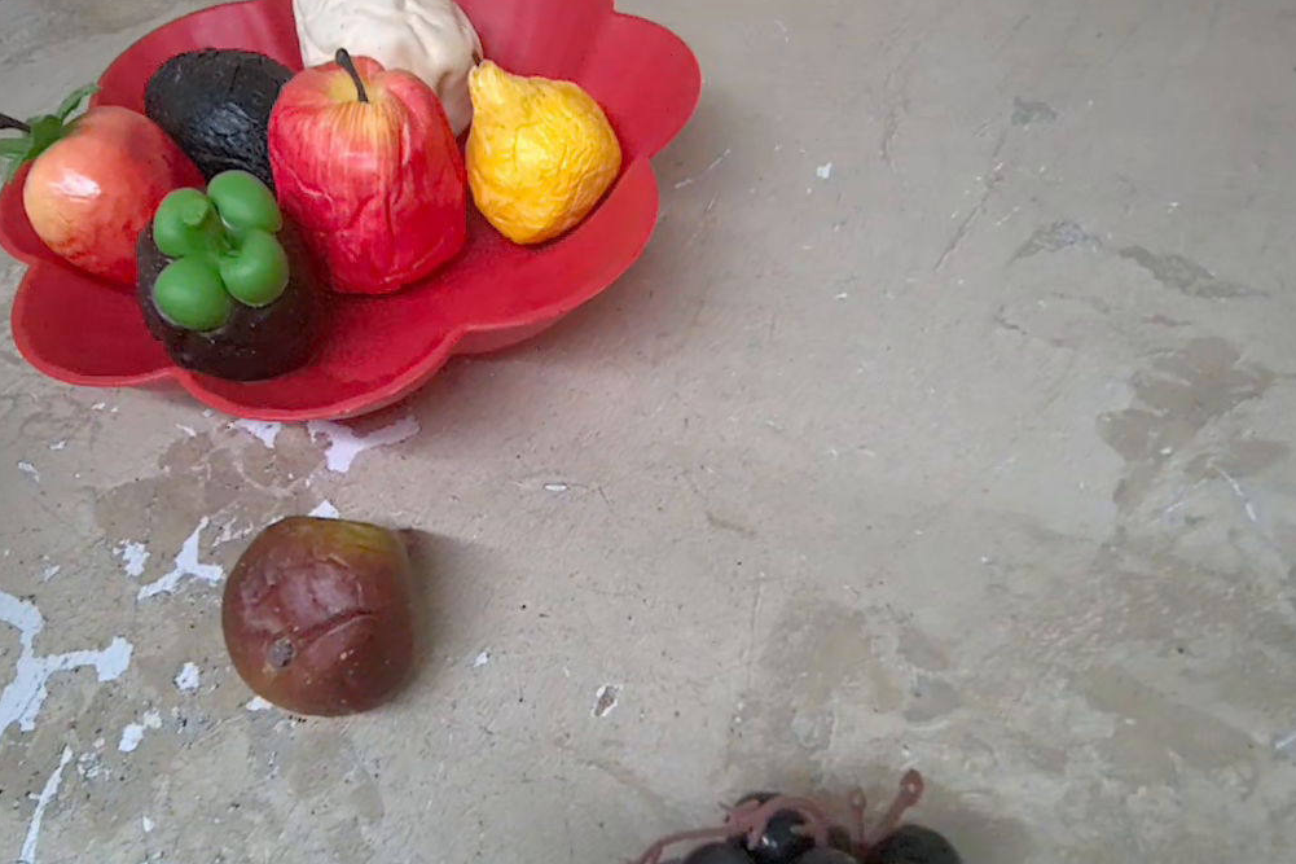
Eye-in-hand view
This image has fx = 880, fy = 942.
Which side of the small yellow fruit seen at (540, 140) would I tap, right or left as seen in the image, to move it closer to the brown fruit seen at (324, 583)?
right
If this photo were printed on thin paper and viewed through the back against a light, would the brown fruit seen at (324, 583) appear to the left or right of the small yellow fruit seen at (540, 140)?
right
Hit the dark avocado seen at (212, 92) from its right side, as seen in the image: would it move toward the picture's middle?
no
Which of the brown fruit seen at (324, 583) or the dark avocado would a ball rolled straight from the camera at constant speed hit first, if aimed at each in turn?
the brown fruit
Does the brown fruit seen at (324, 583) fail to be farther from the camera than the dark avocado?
yes
